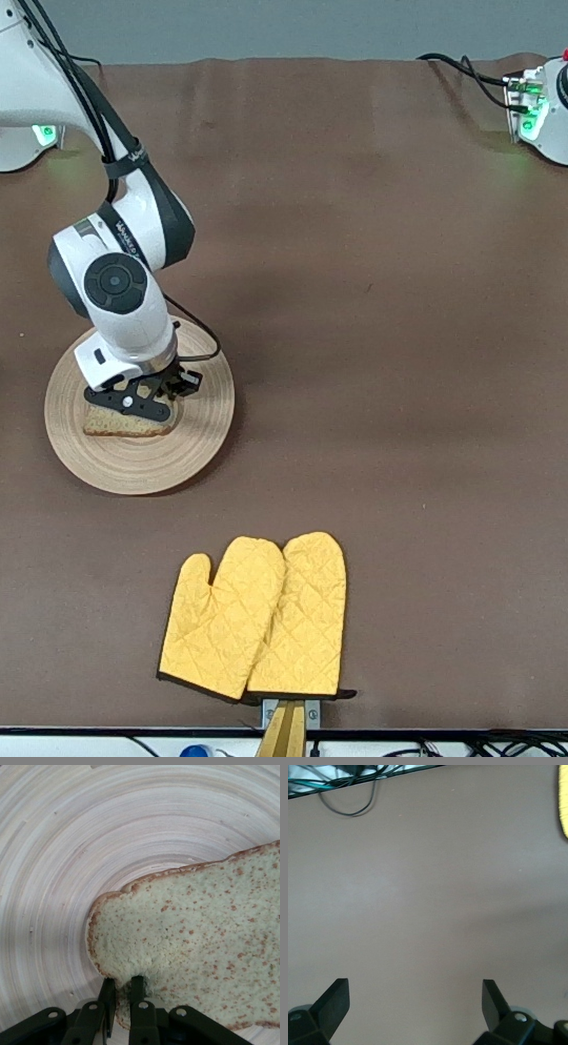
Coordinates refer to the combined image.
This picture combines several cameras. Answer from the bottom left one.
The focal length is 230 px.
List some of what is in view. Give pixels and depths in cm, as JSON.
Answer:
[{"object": "bread", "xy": [213, 940], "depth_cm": 14.3}, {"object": "grooved plate", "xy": [27, 899], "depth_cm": 14.6}]

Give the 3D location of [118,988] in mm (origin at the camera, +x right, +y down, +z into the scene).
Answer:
(-14, 53, 142)

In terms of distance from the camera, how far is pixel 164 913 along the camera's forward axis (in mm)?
141

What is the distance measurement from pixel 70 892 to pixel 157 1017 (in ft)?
0.307

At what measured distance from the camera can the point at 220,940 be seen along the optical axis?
0.470 ft

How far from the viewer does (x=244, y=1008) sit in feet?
0.485

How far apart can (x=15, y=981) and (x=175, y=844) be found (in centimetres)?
14.4

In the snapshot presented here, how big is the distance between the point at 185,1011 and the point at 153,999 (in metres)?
0.029

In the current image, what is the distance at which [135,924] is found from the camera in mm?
141

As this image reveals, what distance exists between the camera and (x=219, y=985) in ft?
0.477

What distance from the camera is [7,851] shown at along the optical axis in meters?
0.136

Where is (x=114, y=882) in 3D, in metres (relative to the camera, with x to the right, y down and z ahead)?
(-0.018, -0.015, 0.154)

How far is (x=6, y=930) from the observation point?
14.7 centimetres

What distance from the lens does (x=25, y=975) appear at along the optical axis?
0.155m

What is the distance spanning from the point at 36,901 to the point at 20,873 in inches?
0.81
